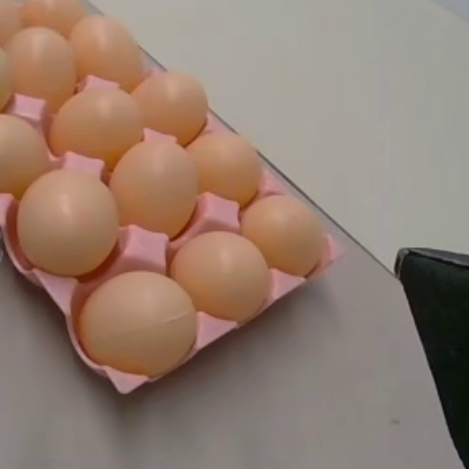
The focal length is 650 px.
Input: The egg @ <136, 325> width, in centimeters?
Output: Roughly 4.2 centimeters.
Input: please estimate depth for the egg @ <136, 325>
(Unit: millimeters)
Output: Roughly 229 millimeters.
